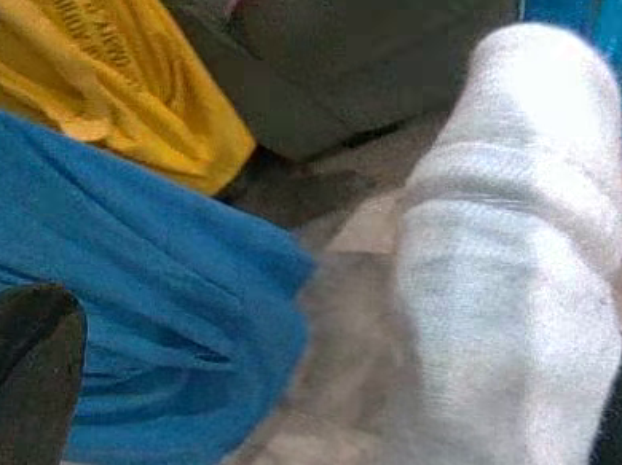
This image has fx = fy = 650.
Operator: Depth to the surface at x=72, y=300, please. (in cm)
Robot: ~9.2 cm.
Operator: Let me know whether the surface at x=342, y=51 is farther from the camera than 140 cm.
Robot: No.
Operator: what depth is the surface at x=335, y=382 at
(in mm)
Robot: ~1035 mm.
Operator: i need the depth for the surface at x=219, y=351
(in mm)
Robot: ~808 mm.
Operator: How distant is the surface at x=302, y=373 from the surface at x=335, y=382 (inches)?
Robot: ~2.9 in.
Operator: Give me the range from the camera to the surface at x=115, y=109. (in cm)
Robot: ~92.0 cm.
